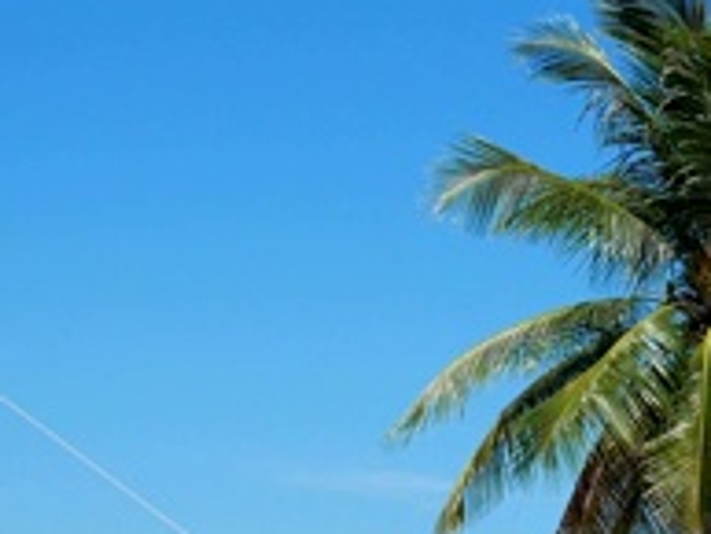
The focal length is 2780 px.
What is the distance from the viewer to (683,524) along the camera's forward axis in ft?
78.0

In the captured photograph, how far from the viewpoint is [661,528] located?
2538 centimetres

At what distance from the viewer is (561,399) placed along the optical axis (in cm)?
2423

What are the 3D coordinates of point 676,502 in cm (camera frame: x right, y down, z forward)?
(275, 203, 2387)

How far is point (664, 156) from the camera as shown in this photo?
25885 mm

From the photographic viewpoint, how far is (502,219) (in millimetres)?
25843

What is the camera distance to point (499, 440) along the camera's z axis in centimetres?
2546

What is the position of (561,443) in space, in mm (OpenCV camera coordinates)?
(1769, 1523, 23944)

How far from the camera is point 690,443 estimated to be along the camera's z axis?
78.3 ft

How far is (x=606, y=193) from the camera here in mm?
25598

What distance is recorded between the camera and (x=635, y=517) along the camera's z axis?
25.7 metres
